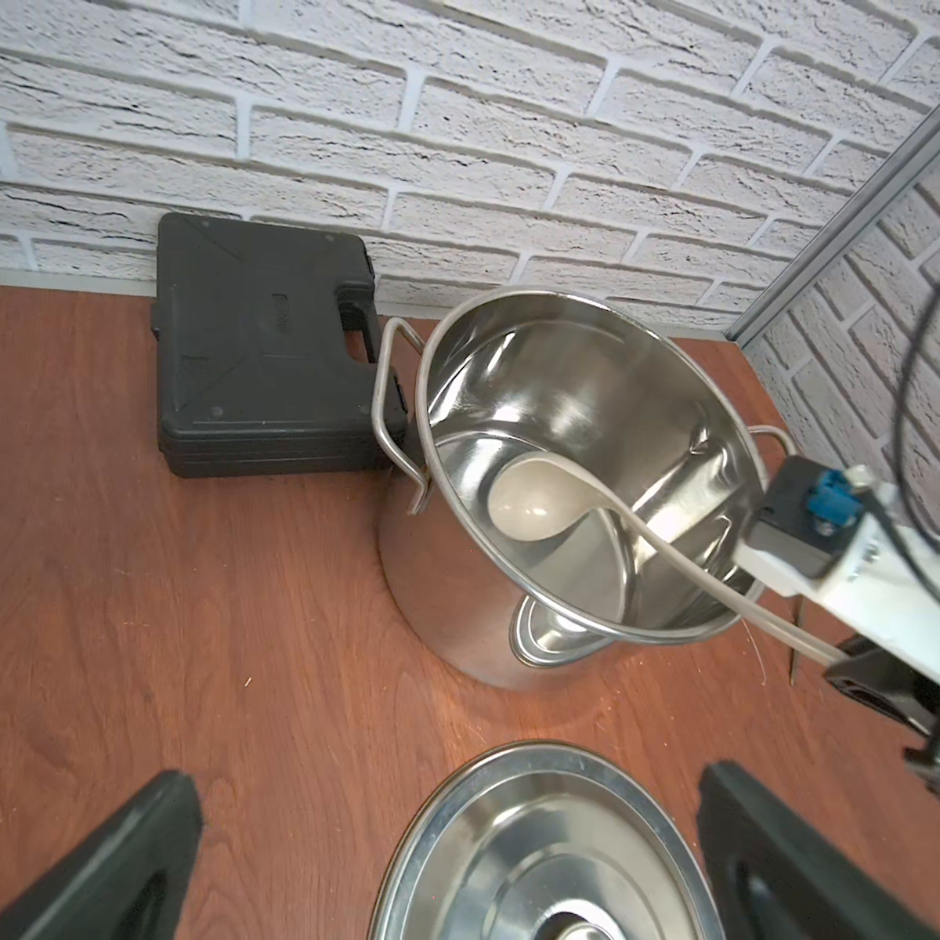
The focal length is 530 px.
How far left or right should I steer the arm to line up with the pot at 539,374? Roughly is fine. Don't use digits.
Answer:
Right: three inches.
